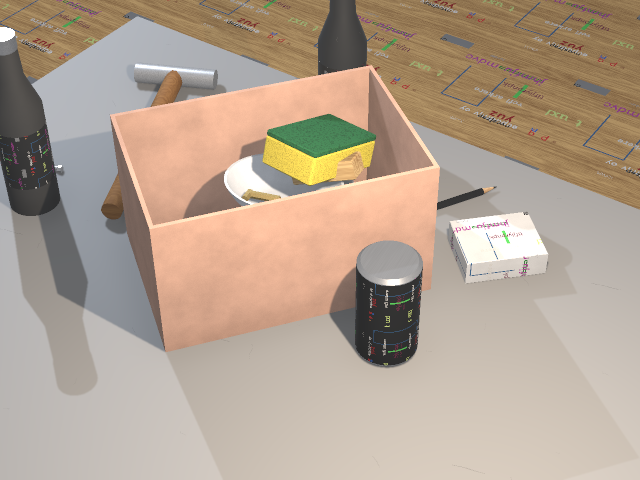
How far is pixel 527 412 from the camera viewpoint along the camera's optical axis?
3.938 ft

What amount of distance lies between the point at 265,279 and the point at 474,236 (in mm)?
259

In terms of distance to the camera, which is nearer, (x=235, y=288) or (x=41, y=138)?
(x=235, y=288)

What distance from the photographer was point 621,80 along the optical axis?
296.2 centimetres

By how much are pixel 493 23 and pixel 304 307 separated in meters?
2.04

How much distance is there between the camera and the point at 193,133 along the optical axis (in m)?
1.34

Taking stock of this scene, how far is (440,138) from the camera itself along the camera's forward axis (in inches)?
60.90

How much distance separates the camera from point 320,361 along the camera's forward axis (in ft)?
4.12

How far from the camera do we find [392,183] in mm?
1217

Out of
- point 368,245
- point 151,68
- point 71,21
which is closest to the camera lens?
point 368,245

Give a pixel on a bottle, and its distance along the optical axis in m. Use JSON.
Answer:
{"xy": [24, 137], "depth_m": 1.361}

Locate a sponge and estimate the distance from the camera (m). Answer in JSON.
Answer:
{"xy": [316, 147], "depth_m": 1.260}

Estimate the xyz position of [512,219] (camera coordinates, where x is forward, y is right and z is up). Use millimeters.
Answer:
(1378, 220, 23)

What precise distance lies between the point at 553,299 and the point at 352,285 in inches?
8.81

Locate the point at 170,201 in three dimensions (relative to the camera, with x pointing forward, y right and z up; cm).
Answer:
(139.3, -17.3, 4.4)

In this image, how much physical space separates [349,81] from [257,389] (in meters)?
0.37

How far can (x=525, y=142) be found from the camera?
2772 millimetres

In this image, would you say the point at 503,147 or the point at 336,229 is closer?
the point at 336,229

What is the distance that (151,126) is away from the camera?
131.8 cm
